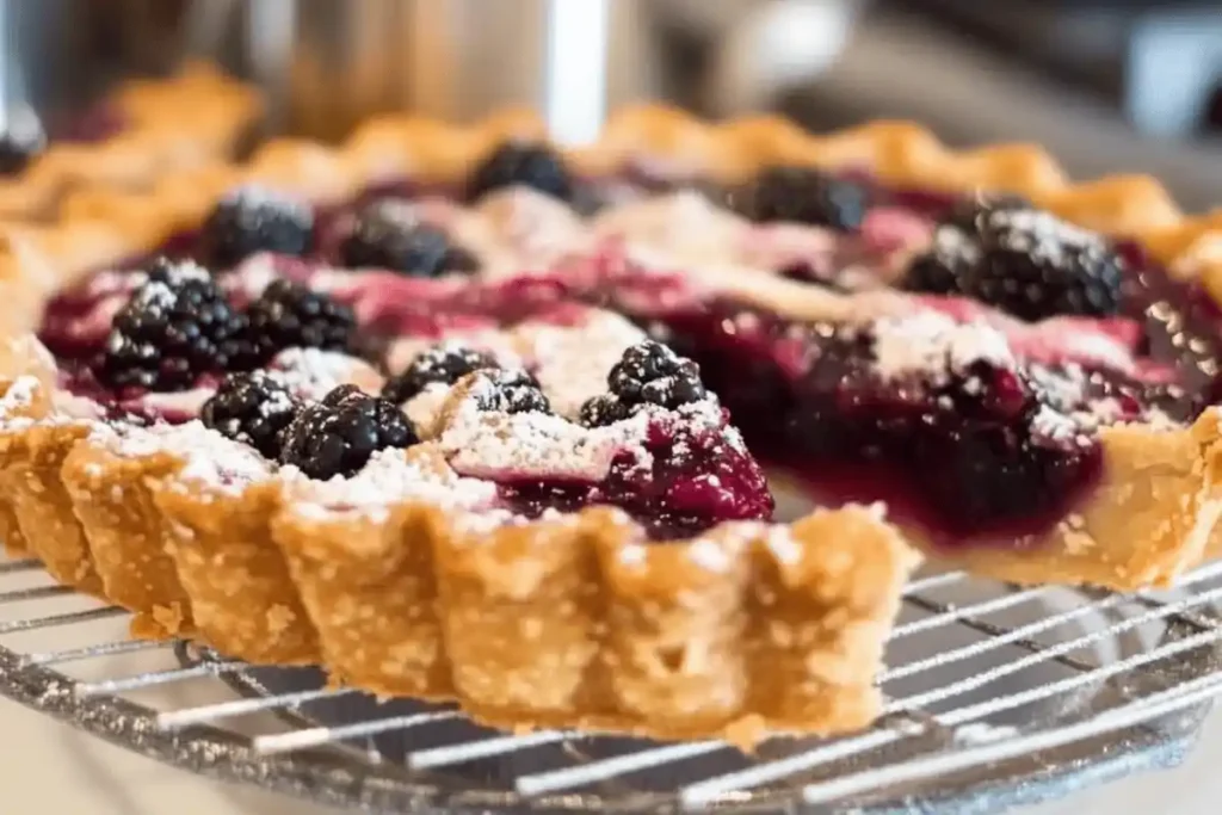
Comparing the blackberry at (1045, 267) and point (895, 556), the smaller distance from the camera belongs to point (895, 556).
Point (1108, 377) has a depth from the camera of 36 cm.
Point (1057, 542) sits 34 cm from the camera.
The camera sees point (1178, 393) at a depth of 35 cm.
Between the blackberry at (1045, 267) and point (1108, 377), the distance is 3 cm.
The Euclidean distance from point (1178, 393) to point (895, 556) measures 9 cm.
